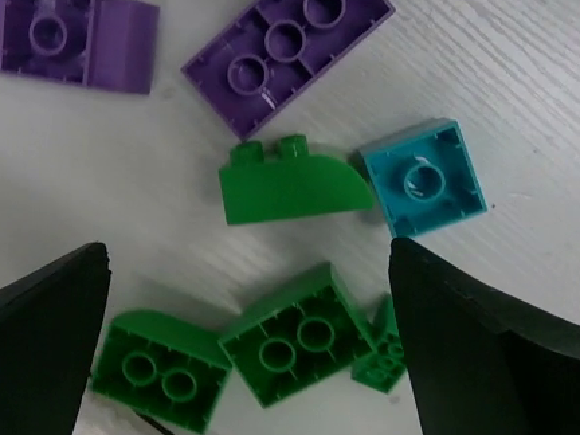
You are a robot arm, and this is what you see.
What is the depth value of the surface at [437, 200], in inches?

approx. 7.2 inches

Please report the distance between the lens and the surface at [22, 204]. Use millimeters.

approx. 206 millimeters

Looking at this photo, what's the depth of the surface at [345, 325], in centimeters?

approx. 19.7 centimeters

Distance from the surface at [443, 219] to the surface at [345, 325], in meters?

approx. 0.052 meters

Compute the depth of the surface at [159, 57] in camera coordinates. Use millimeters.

approx. 189 millimeters

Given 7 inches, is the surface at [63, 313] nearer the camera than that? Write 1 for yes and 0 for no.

1

